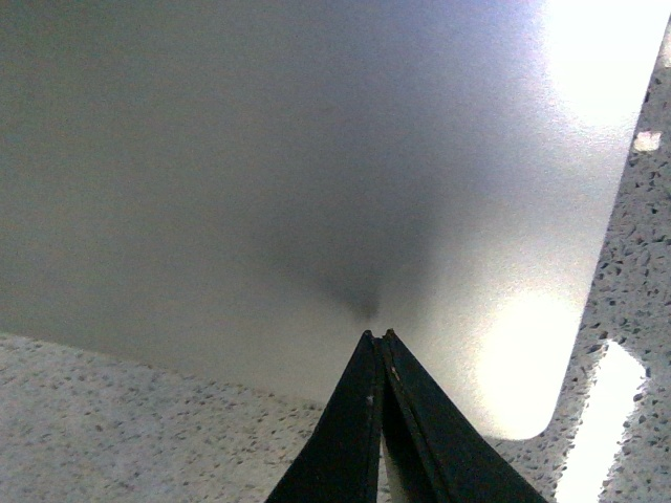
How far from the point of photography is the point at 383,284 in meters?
0.112

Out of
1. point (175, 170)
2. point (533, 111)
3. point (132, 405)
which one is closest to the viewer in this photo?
point (533, 111)

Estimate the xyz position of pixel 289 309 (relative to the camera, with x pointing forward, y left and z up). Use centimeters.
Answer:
(12.1, 1.3, -1.5)

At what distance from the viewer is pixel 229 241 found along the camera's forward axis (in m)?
0.120

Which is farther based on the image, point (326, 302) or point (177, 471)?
point (177, 471)

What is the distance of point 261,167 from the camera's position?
0.111m

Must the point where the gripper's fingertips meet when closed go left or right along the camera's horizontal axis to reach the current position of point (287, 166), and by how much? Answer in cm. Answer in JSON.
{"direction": "left", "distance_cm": 2.1}

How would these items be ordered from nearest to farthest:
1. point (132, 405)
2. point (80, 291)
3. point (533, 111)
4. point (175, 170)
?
point (533, 111), point (175, 170), point (80, 291), point (132, 405)

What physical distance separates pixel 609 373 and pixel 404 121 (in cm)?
8.9

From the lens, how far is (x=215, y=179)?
0.379 ft

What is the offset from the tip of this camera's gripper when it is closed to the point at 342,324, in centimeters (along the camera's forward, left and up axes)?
(1.7, 0.7, 0.3)

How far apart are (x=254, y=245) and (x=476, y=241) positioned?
60 mm

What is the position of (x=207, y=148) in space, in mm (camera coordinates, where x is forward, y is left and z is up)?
(113, 35, 30)

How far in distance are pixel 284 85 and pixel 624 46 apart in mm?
74

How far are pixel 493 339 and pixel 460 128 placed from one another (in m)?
0.055

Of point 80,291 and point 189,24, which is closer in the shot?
point 189,24

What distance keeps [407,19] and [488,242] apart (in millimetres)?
55

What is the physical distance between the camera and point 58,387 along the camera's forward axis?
0.168m

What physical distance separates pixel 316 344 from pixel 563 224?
0.238 feet

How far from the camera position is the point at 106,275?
0.135 m

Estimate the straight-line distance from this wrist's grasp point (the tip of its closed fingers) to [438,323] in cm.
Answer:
2.2

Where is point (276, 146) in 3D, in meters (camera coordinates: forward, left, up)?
(0.108, 0.015, 0.029)

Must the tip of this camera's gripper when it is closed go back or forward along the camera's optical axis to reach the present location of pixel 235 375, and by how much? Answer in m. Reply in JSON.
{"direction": "forward", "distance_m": 0.035}

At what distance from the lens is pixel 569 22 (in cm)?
8.6

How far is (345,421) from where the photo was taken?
6.9 cm

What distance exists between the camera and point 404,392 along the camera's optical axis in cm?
7.7
